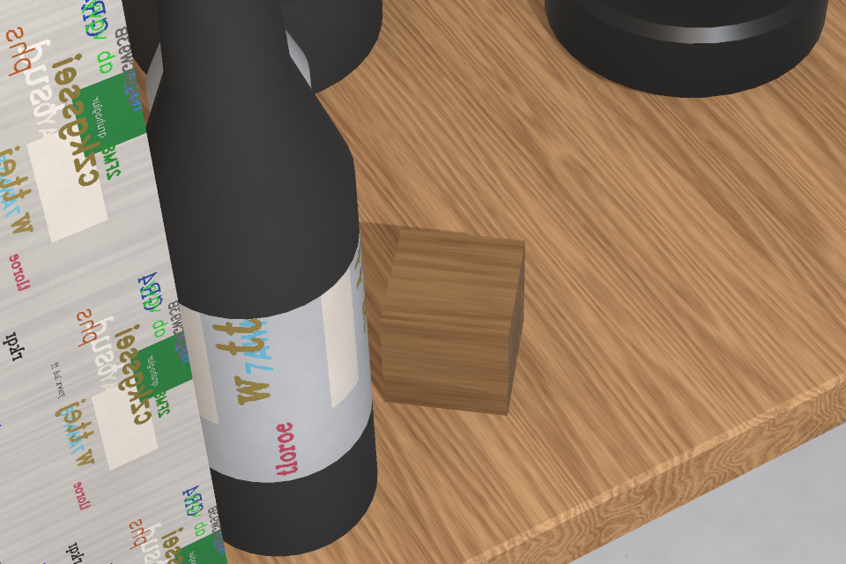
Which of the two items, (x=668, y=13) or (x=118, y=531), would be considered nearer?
(x=118, y=531)

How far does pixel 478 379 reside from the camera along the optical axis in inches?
24.41

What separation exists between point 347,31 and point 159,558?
27.1 centimetres

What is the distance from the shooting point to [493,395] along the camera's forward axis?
62.5cm

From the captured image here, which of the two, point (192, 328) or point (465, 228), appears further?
point (465, 228)

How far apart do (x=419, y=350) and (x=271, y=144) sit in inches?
5.83

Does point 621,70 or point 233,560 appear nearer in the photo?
point 233,560

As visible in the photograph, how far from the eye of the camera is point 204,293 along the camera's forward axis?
0.51 meters

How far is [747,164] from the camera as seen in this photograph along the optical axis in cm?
70.4

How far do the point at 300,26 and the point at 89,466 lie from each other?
0.895 ft

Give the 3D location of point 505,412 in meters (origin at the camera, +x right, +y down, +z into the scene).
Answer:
(0.027, 0.043, 0.631)

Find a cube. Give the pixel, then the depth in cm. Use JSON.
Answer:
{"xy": [453, 321], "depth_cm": 60.6}

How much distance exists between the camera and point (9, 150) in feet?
1.29

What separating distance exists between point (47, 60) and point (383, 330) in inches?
9.58

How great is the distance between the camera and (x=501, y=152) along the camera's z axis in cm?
71.1

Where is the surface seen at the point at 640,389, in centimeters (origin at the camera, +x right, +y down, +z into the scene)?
(7.2, 3.5, 63.8)

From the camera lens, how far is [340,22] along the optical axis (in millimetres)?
719

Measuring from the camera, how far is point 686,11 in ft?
2.32
